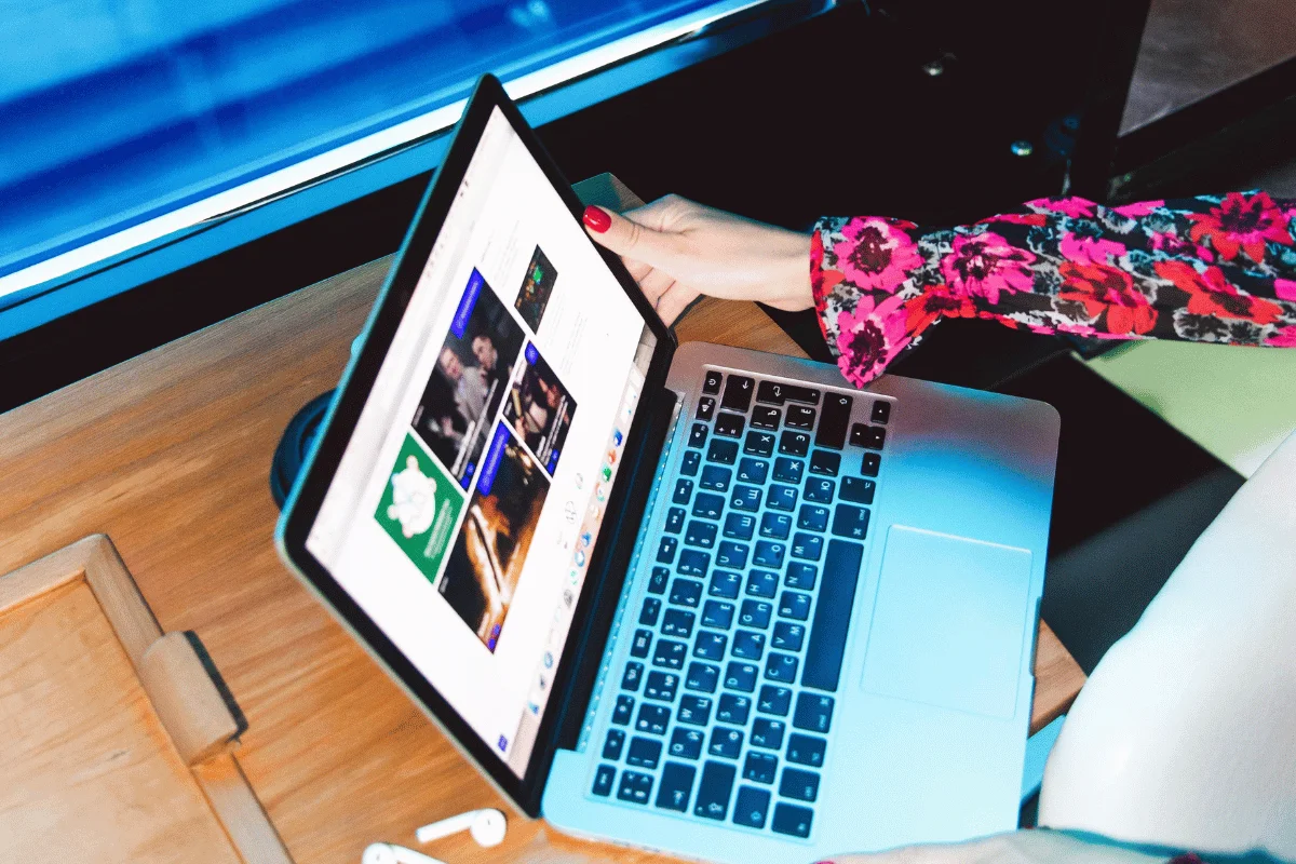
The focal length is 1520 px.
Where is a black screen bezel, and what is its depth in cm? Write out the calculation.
Location: (350, 417)
Edges: (459, 744), (485, 76)
Size in pixels = √((485 − 459)² + (744 − 76)²) = 669 px
True size ≈ 30.7 cm
Depth = focal length × true size / size in pixels = 1520 × 30.7 / 669 = 69.8 cm
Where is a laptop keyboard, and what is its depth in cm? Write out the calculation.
Location: (746, 606)
Edges: (696, 817), (797, 385)
Size in pixels = √((797 − 696)² + (817 − 385)²) = 444 px
True size ≈ 23.6 cm
Depth = focal length × true size / size in pixels = 1520 × 23.6 / 444 = 80.8 cm
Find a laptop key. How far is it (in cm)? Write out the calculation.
Location: (832, 615)
Edges: (818, 689), (847, 540)
Size in pixels = √((847 − 818)² + (689 − 540)²) = 152 px
True size ≈ 8.0 cm
Depth = focal length × true size / size in pixels = 1520 × 8.0 / 152 = 80.0 cm
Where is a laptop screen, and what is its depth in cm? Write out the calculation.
Location: (487, 449)
Edges: (456, 709), (508, 123)
Size in pixels = √((508 − 456)² + (709 − 123)²) = 588 px
True size ≈ 29.1 cm
Depth = focal length × true size / size in pixels = 1520 × 29.1 / 588 = 75.2 cm
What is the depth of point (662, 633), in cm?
80.2
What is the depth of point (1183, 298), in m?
0.885
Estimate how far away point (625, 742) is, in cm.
76.9
